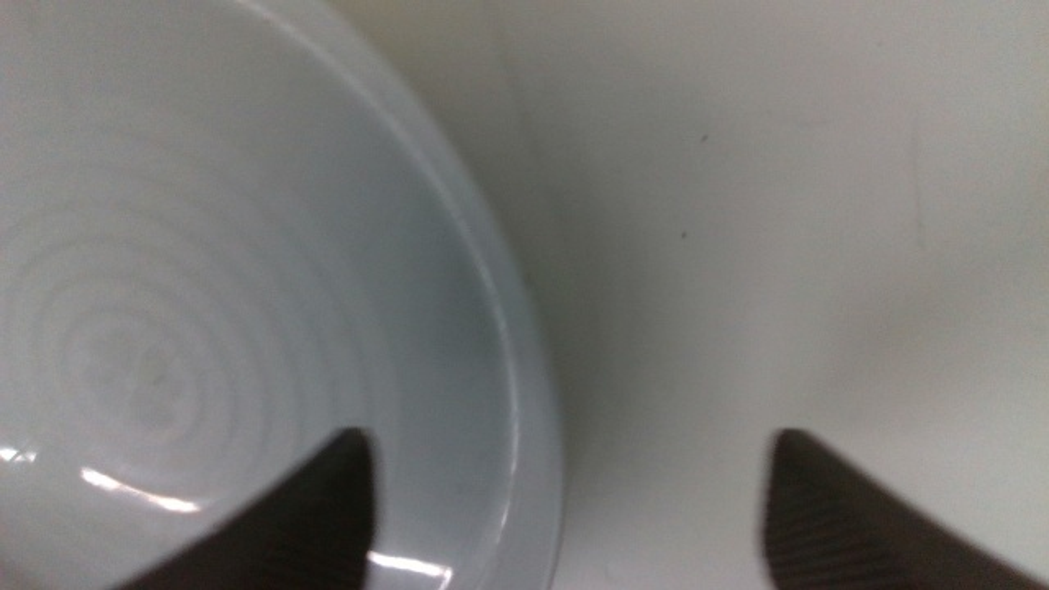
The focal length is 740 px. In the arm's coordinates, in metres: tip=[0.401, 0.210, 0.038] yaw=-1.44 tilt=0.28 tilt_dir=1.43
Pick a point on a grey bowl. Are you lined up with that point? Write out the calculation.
Grey bowl: pixel (197, 295)
Going straight down, the gripper lands at: (594, 425)
Error right in the picture ≈ -0.080 m
Error up in the picture ≈ 0.022 m
Picture right, in the arm's axes = (cos(yaw), sin(yaw)) = (cos(-1.44), sin(-1.44)) = (0.130, -0.991)
Picture up, in the arm's axes = (-sin(yaw), cos(yaw)) = (0.991, 0.130)
Move = error right × picture right + error up × picture up = -0.080 × (0.130, -0.991) + 0.022 × (0.991, 0.130) = (0.011, 0.082) m
Target = tip + move = (0.401, 0.210) + (0.011, 0.082) = (0.412, 0.292) m
Distance to move = √(0.011² + 0.082²) = 0.083 m
Lined up (within 0.02 m)? 0.083 ≥ 0.02, so no
